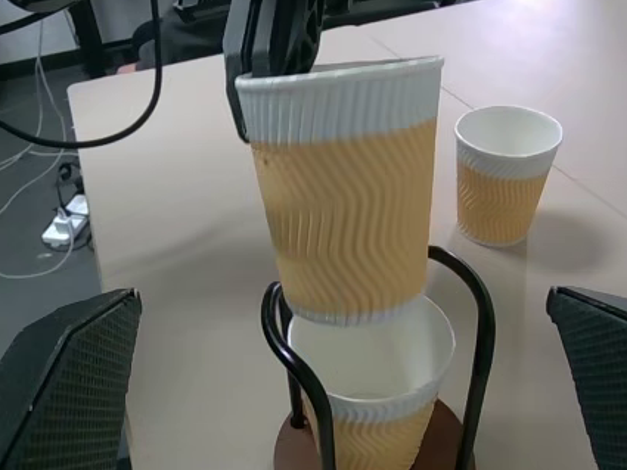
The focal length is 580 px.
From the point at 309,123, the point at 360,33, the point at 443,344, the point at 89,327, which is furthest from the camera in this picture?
the point at 360,33

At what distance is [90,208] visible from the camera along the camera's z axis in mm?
514

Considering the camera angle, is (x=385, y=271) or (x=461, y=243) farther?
(x=461, y=243)

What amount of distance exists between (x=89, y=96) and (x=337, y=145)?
601 mm

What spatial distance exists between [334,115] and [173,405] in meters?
0.235

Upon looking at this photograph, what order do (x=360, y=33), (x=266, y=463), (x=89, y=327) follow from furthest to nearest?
1. (x=360, y=33)
2. (x=266, y=463)
3. (x=89, y=327)

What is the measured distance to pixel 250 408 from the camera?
0.337 metres

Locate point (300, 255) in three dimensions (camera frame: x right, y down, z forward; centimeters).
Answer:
(-0.5, 0.7, 19.9)

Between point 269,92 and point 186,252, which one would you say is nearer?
point 269,92

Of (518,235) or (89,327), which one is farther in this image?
(518,235)

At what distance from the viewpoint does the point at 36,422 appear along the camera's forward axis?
0.062 m

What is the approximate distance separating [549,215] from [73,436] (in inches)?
17.88

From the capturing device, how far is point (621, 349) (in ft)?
0.275

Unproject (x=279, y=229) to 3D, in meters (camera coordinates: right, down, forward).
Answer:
(-0.012, -0.002, 0.200)

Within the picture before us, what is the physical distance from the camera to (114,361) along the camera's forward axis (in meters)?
0.087

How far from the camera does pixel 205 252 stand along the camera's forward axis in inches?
17.91

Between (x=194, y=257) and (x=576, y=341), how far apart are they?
0.379 meters

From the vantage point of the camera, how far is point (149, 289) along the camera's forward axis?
0.425m

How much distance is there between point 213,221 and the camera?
48.7 cm

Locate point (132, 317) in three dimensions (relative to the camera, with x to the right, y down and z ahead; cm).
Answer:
(-3.1, 1.4, 9.7)

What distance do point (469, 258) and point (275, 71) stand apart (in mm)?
254

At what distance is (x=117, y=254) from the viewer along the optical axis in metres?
0.461

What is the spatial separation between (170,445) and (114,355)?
0.259 metres
